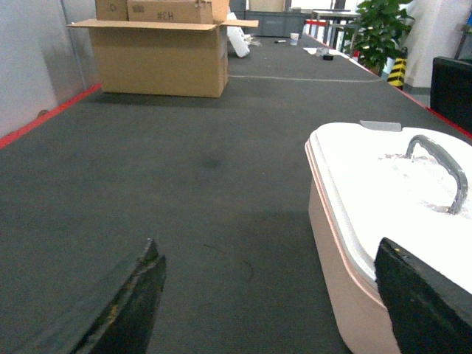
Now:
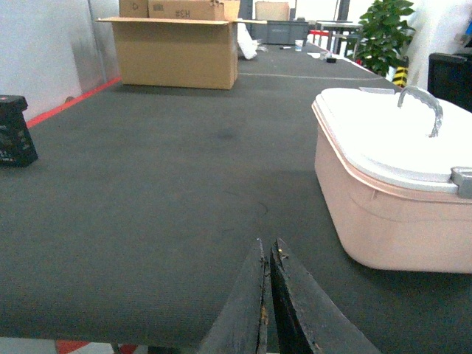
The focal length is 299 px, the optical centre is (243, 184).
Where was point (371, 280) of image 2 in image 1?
out of view
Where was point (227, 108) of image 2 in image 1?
[214, 122]
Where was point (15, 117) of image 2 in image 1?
out of view
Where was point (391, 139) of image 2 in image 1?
[401, 224]
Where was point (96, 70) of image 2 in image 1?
[73, 77]
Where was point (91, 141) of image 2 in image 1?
[59, 172]
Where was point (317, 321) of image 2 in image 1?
on the gripper
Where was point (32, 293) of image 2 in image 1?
out of view
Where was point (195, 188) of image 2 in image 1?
[171, 241]
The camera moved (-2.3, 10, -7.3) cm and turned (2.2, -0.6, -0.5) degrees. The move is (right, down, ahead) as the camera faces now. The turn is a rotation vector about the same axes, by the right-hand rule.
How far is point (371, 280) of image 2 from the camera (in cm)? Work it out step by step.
In image 1: out of view, so can't triangulate
Estimated depth: about 37.3 cm
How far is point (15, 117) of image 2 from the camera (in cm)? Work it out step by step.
In image 1: out of view, so can't triangulate
Estimated depth: about 55.1 cm
